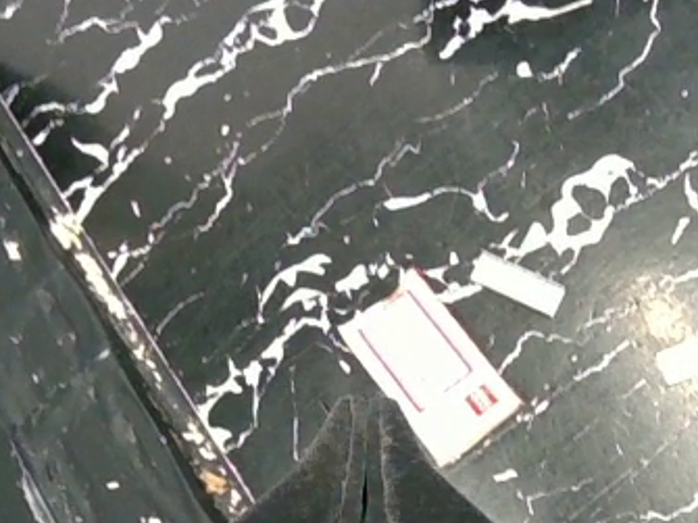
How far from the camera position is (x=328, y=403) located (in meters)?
0.332

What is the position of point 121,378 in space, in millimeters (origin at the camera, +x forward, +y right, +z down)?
(365, -101, 52)

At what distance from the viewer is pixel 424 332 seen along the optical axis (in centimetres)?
31.6

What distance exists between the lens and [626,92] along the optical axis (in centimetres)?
32.5

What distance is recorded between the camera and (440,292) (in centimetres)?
32.9

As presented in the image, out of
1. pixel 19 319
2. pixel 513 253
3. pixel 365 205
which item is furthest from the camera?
pixel 19 319

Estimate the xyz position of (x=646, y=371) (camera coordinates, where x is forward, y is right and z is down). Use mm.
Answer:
(300, 111, 41)

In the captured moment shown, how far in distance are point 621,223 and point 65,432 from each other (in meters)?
0.255

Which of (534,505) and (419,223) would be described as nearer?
(534,505)

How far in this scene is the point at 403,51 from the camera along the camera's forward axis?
356 millimetres

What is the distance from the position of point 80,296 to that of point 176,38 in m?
0.128

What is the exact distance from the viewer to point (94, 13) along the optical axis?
0.407 m

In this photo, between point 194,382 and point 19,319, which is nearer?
point 194,382

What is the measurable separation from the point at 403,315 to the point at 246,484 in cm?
9.6

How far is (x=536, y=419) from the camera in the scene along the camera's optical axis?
30.7cm

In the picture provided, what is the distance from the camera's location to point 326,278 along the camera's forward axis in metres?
0.344

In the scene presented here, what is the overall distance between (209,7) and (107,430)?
0.653ft

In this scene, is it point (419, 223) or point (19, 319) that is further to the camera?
point (19, 319)

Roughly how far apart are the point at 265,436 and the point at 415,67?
0.551 feet

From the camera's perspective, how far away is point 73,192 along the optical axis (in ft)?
1.275

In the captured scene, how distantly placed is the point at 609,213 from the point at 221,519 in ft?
0.661

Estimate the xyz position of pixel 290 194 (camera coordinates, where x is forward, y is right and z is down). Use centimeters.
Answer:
(35.7, -2.5, -2.8)

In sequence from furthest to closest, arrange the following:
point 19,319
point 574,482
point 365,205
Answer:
point 19,319, point 365,205, point 574,482
